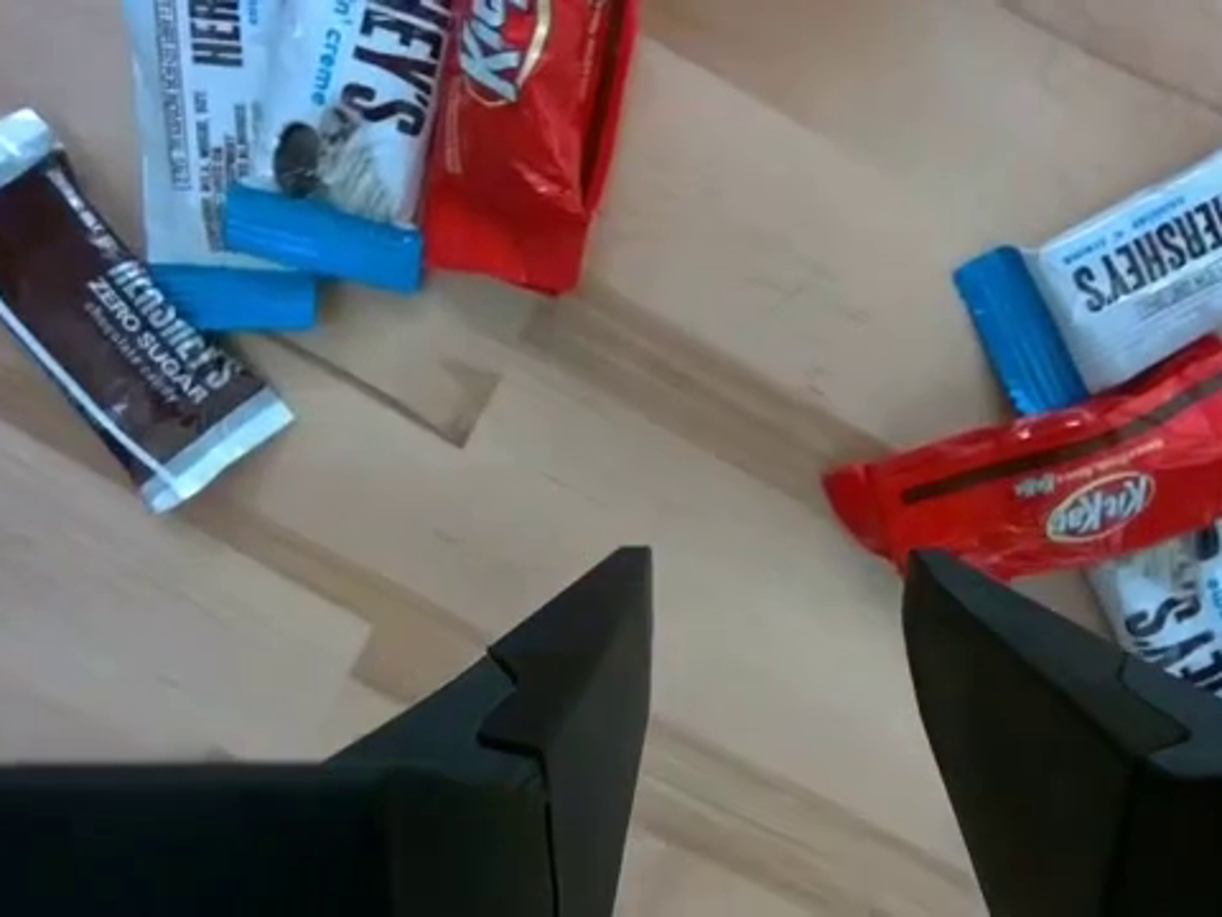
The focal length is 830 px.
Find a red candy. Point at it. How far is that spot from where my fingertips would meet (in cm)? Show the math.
Where the fingertips would meet: pixel (800, 596), depth ≈ 10.9 cm
Red candy: pixel (1095, 485), depth ≈ 14.5 cm
Ahead = object depth − fingertip depth = 14.5 − 10.9 = 3.6 cm
Right of the fingertips ≈ 5.6 cm
Down from the fingertips ≈ -1.3 cm
Distance = √(ahead² + right² + down²) = √(3.6² + 5.6² + (-1.3)²) = 6.8 cm
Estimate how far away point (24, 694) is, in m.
0.182
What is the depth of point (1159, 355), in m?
0.151
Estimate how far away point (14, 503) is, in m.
0.175
